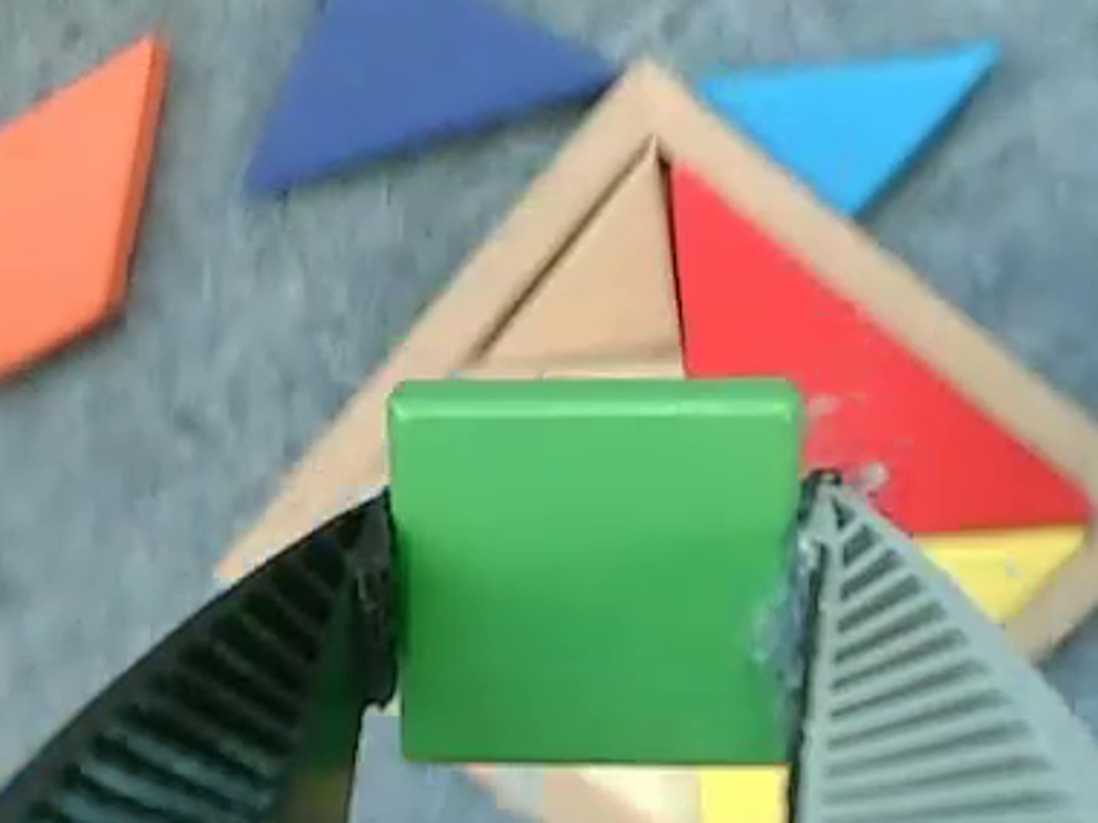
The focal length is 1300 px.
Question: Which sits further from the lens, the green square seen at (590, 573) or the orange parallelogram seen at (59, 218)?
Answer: The orange parallelogram.

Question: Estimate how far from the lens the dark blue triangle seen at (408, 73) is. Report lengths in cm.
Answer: 20.7 cm.

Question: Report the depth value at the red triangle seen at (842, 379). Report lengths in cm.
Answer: 21.4 cm.

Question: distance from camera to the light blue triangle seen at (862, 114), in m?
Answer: 0.203 m.

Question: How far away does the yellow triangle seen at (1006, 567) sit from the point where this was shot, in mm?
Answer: 220 mm.

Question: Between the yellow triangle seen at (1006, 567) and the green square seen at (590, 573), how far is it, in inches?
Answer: 4.9 in.

